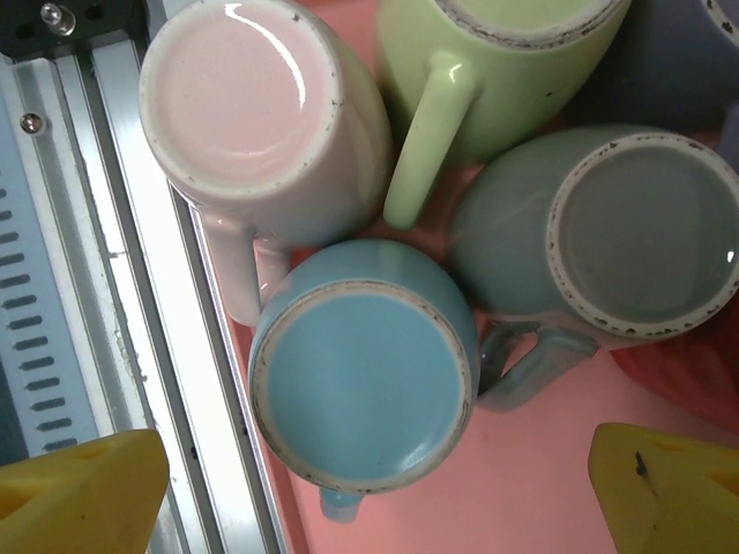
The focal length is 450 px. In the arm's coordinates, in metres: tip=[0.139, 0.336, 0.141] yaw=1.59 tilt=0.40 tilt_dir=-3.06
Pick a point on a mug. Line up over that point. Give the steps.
Mug: at (266, 118)
Going straight down, the gripper lands at: (379, 413)
Error right in the picture ~ -0.029 m
Error up in the picture ~ 0.076 m
Picture right, in the arm's axes = (cos(yaw), sin(yaw)) = (cos(1.59), sin(1.59)) = (-0.019, 1.000)
Picture up, in the arm's axes = (-sin(yaw), cos(yaw)) = (-1.000, -0.019)
Move = error right * picture right + error up * picture up = -0.029 * (-0.019, 1.000) + 0.076 * (-1.000, -0.019) = (-0.075, -0.030) m
New position = tip + move = (0.139, 0.336) + (-0.075, -0.030) = (0.064, 0.306) m
Length of the move = sqrt((-0.075)**2 + (-0.030)**2) = 0.081 m
Lined up before the move (within 0.02 m)? 0.081 >= 0.02, so no
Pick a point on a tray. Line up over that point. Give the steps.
Tray: at (512, 493)
Going straight down, the gripper lands at: (379, 413)
Error right in the picture ~ 0.064 m
Error up in the picture ~ -0.077 m
Picture right, in the arm's axes = (cos(yaw), sin(yaw)) = (cos(1.59), sin(1.59)) = (-0.019, 1.000)
Picture up, in the arm's axes = (-sin(yaw), cos(yaw)) = (-1.000, -0.019)
Move = error right * picture right + error up * picture up = 0.064 * (-0.019, 1.000) + (-0.077) * (-1.000, -0.019) = (0.076, 0.065) m
New position = tip + move = (0.139, 0.336) + (0.076, 0.065) = (0.215, 0.401) m
Length of the move = sqrt(0.076**2 + 0.065**2) = 0.100 m
Lined up before the move (within 0.02 m)? 0.100 >= 0.02, so no
